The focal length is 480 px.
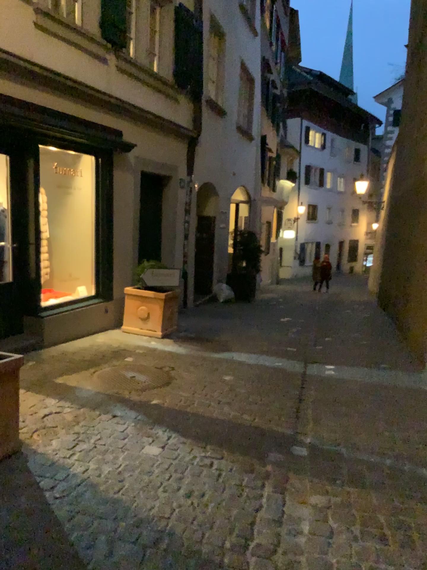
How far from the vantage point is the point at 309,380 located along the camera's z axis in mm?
4410

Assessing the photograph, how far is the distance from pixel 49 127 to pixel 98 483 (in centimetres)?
351

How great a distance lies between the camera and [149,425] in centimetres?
319

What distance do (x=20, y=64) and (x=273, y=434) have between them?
12.6ft

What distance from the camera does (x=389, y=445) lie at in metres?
3.09

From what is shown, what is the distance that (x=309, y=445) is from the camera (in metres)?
3.06

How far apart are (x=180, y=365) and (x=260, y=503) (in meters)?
2.35

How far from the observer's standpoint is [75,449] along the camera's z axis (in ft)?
8.99

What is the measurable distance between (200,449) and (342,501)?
34.8 inches

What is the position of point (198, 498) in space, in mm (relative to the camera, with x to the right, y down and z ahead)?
(-73, 1094, 2365)

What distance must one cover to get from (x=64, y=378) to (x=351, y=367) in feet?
9.25

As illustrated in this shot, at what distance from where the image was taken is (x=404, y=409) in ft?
12.3

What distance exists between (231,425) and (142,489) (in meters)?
1.01

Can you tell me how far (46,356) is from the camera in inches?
179

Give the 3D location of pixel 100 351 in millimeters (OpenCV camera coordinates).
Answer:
(-1146, 743, 4840)

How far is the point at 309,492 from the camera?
8.18ft

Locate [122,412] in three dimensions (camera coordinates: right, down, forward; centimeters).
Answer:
(-64, 94, 337)

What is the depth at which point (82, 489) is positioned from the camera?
2.34 metres
